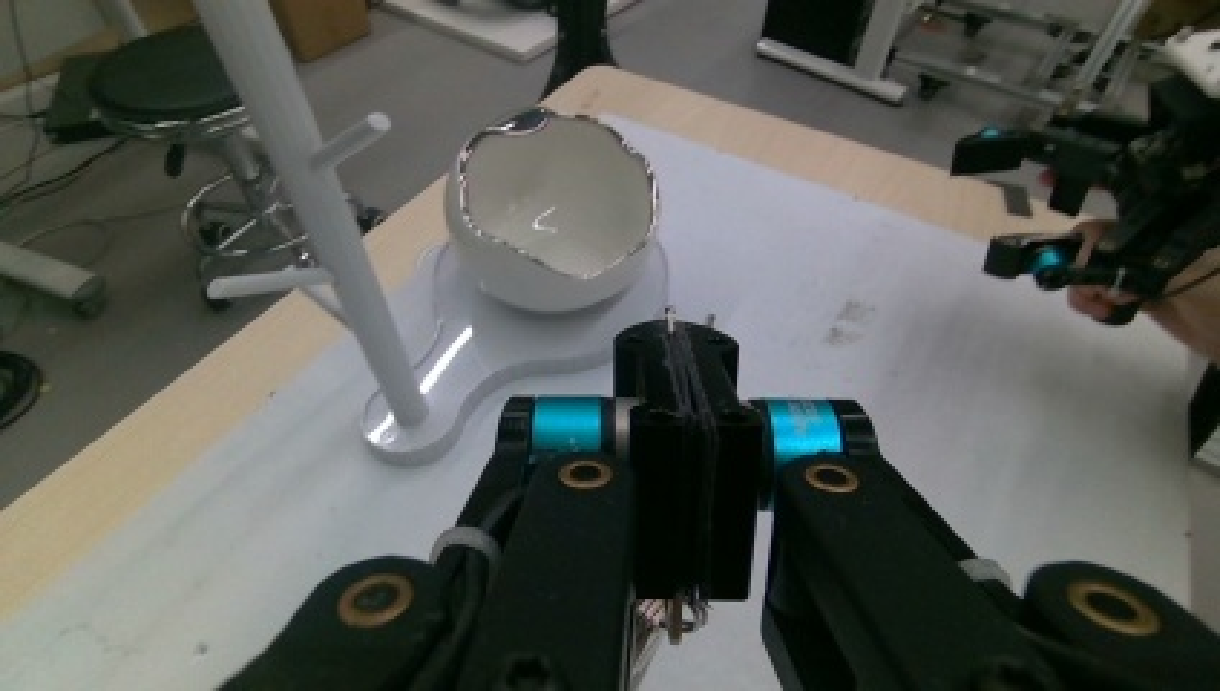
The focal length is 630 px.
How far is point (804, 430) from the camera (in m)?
0.085
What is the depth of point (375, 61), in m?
1.983
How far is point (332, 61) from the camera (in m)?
1.979
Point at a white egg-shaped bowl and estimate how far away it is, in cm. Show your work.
Location: (559, 214)
Edge pixels: (459, 247), (652, 170)
Apparent size = sqrt((652 - 459)**2 + (247 - 170)**2) = 208 px
Physical size ~ 13.3 cm
Distance from the camera = focal length * physical size / apparent size = 630 * 13.3 / 208 = 40.3 cm
